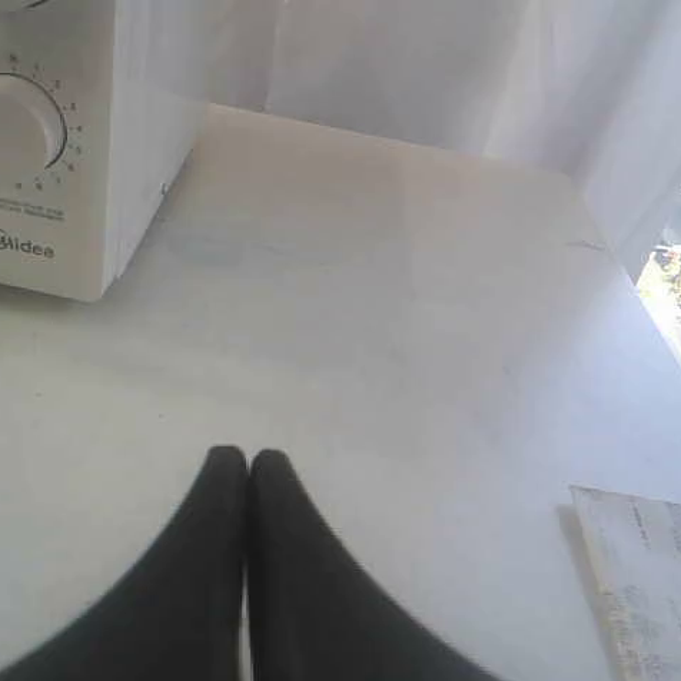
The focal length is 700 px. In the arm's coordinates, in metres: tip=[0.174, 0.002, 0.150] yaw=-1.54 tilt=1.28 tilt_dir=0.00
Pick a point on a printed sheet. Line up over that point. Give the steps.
Printed sheet: pixel (650, 572)
Spot straight below the gripper: below the image
Error right in the image ≈ 0.198 m
Error up in the image ≈ 0.105 m
Image right, in the arm's axes = (cos(yaw), sin(yaw)) = (cos(-1.54), sin(-1.54)) = (0.031, -1.000)
Image up, in the arm's axes = (-sin(yaw), cos(yaw)) = (1.000, 0.031)
Move = error right × image right + error up × image up = 0.198 × (0.031, -1.000) + 0.105 × (1.000, 0.031) = (0.111, -0.195) m
Target = tip + move = (0.174, 0.002) + (0.111, -0.195) = (0.285, -0.193) m
Distance to move = √(0.111² + (-0.195)²) = 0.224 m
Lined up before moving (within 0.02 m)? 0.224 ≥ 0.02, so no
